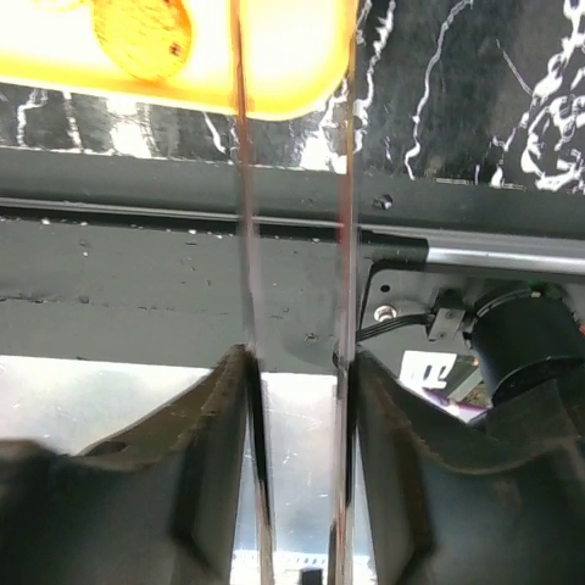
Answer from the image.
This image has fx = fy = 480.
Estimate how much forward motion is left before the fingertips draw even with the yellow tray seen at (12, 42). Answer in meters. roughly 0.143 m
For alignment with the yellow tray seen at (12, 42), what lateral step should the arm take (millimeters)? left 130 mm
